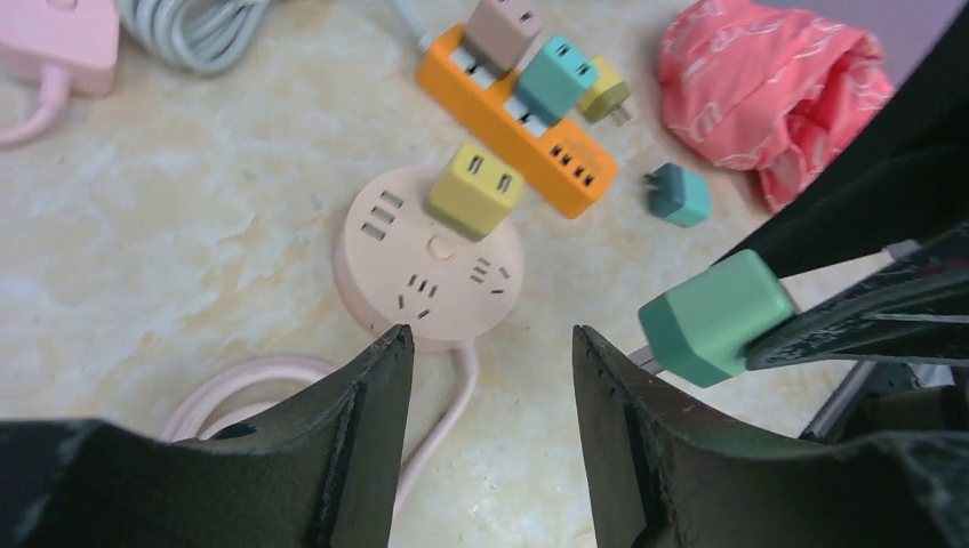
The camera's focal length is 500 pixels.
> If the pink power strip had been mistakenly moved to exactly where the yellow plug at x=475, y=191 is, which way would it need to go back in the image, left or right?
Left
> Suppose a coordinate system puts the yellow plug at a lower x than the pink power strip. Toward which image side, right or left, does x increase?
Left
